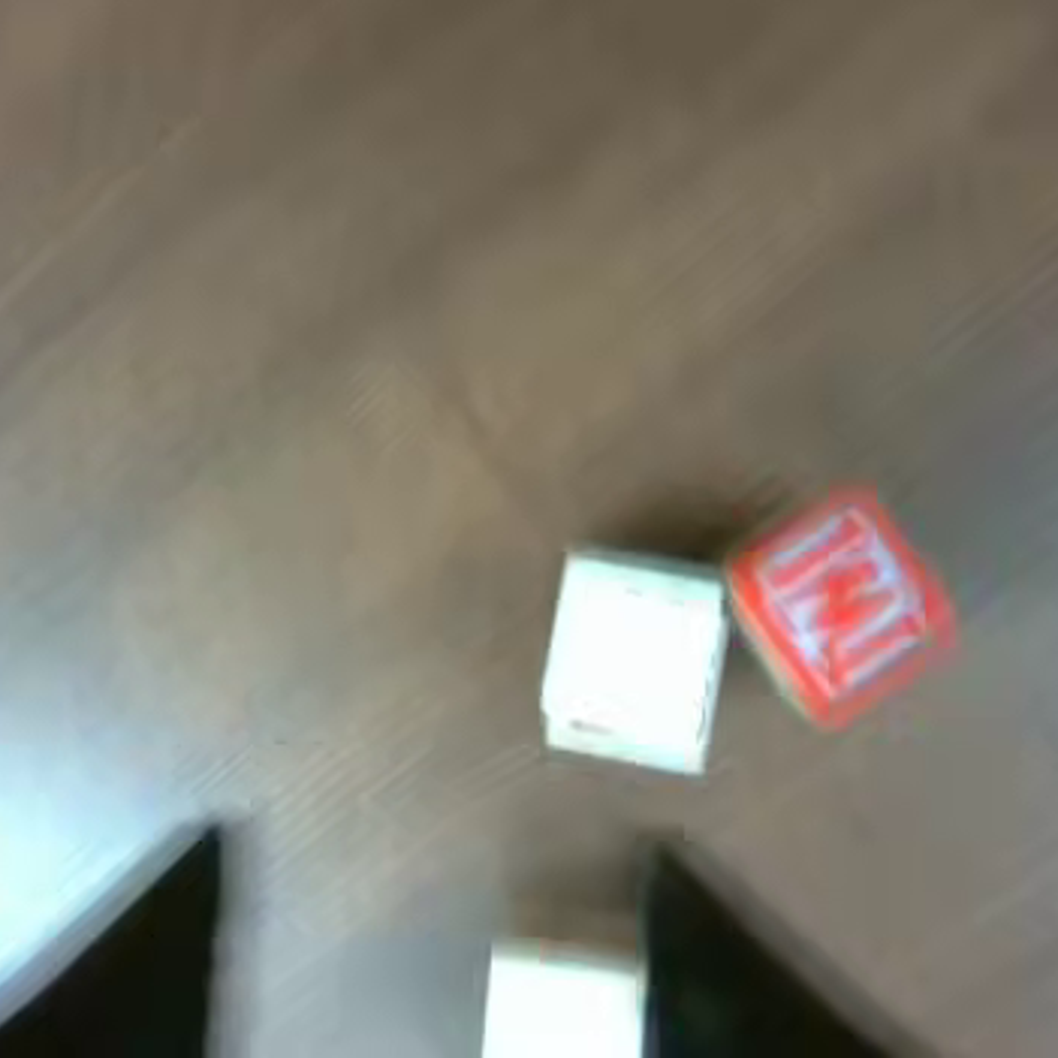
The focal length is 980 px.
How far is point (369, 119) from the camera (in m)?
0.221
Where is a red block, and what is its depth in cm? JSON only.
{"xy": [842, 604], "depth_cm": 17.8}
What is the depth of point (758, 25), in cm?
21.0
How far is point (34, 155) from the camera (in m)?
0.232
